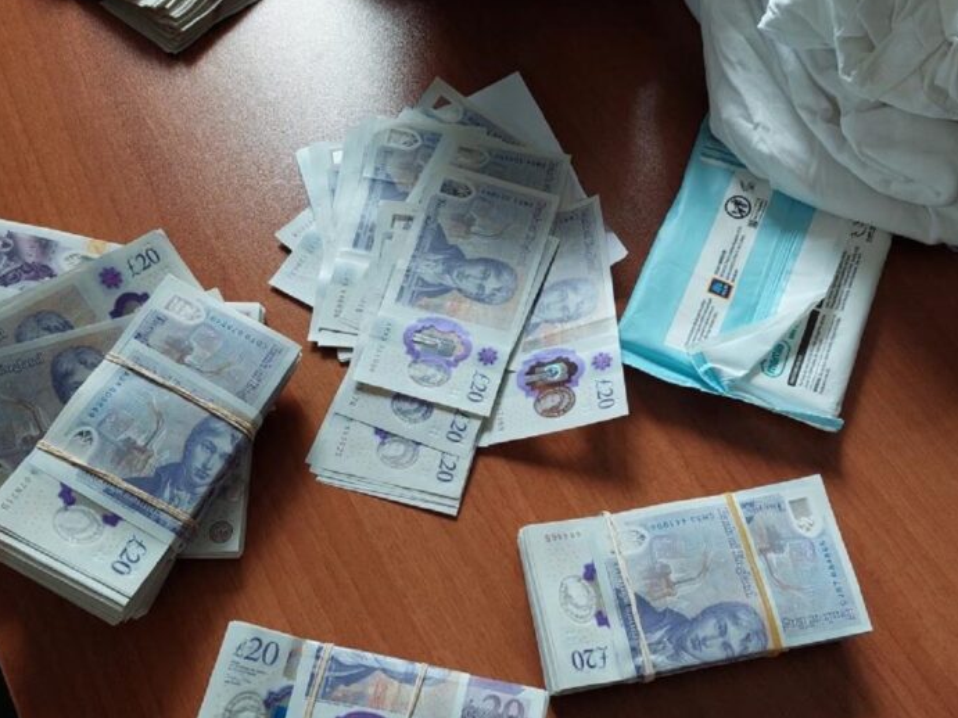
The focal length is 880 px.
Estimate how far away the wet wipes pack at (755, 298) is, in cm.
46.6
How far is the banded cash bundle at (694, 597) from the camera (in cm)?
39.9
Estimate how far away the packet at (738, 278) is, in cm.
46.6
